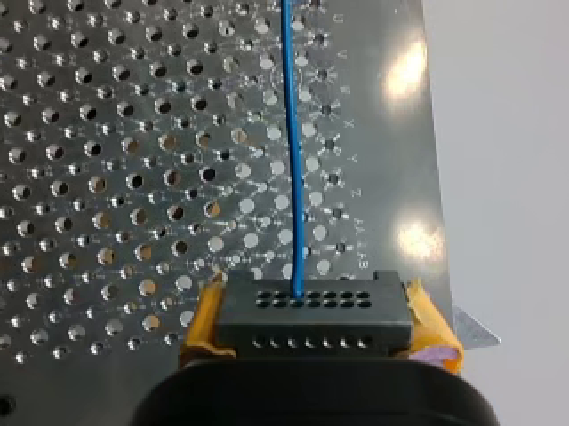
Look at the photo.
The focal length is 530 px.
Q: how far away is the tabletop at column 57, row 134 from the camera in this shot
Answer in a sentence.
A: The depth at the tabletop at column 57, row 134 is 11.8 inches.
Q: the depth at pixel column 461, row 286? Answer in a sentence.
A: Pixel column 461, row 286 has a depth from the camera of 12.9 inches.
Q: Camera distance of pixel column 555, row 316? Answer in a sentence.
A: From where the picture was taken, pixel column 555, row 316 is about 13.1 inches away.
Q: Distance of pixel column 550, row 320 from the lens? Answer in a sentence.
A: From where the picture was taken, pixel column 550, row 320 is about 13.1 inches away.
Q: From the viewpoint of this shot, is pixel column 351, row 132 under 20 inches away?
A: Yes.
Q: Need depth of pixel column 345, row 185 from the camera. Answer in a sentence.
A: The distance from the camera to pixel column 345, row 185 is 12.0 inches.
